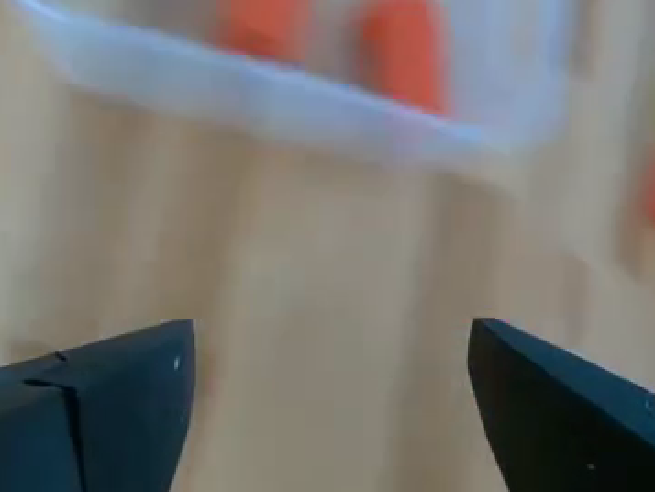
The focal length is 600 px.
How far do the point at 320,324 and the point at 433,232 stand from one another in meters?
0.074

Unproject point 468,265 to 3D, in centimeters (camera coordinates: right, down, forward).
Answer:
(6.9, 1.0, 30.2)

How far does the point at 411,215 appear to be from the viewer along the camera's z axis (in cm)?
29.2

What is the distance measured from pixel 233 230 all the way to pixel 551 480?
19.3 cm

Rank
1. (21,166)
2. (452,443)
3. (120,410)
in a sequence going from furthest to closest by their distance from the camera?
(452,443), (21,166), (120,410)

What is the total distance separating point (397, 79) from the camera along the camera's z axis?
0.257m

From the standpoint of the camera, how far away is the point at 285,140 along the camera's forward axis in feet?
0.890

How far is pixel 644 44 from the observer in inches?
14.13

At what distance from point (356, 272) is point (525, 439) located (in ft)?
0.625

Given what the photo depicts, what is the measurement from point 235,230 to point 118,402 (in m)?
0.189

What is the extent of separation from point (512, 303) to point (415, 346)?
0.059 metres

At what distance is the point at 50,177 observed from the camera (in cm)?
23.2

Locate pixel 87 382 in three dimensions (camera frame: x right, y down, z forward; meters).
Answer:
(-0.031, 0.017, 0.073)

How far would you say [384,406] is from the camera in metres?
0.279

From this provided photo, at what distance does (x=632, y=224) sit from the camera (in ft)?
1.126

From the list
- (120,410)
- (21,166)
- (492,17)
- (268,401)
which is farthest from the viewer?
(492,17)

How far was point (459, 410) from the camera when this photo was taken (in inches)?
11.53

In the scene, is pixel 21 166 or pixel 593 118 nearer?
pixel 21 166

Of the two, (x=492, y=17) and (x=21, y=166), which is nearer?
(x=21, y=166)

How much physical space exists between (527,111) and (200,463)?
240mm

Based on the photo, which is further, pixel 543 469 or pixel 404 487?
pixel 404 487

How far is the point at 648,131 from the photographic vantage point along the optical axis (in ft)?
1.161

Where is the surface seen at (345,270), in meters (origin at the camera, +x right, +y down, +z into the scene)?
(0.008, 0.011, 0.277)
